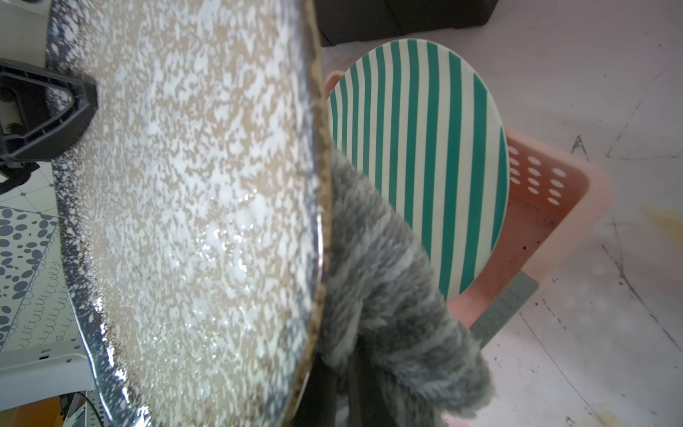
- the surface at column 554, row 313 vs the surface at column 596, row 188, which is further away
- the surface at column 554, row 313
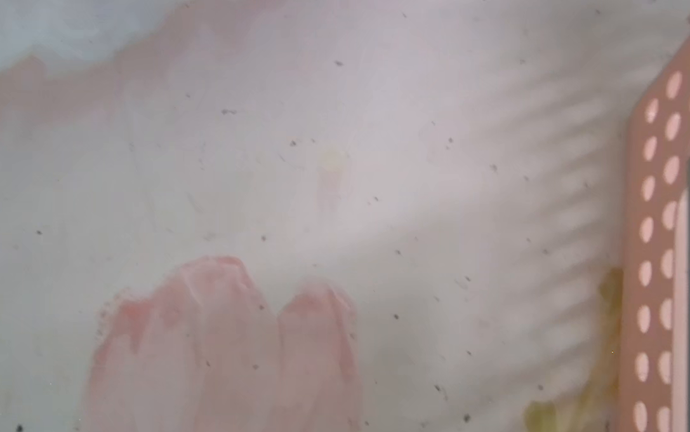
- the surface at column 6, row 105 vs the surface at column 430, row 147, which is further away
- the surface at column 6, row 105
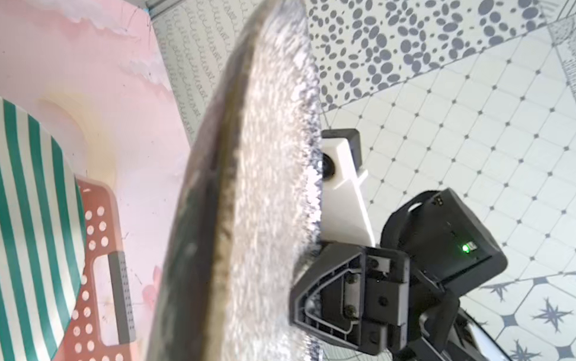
- the surface at column 431, row 92 vs the surface at column 38, row 103, which is further away
- the surface at column 431, row 92
